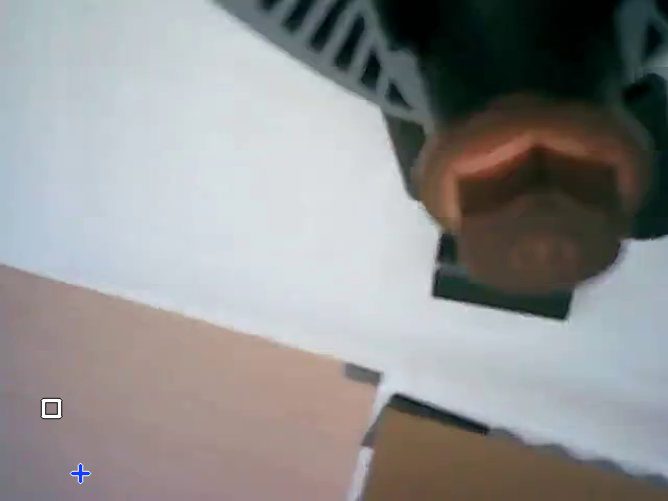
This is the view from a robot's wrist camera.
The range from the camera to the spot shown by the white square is 20.6 centimetres.
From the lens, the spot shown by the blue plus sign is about 19.3 centimetres away.
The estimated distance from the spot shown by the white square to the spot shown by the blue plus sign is 3.3 centimetres.
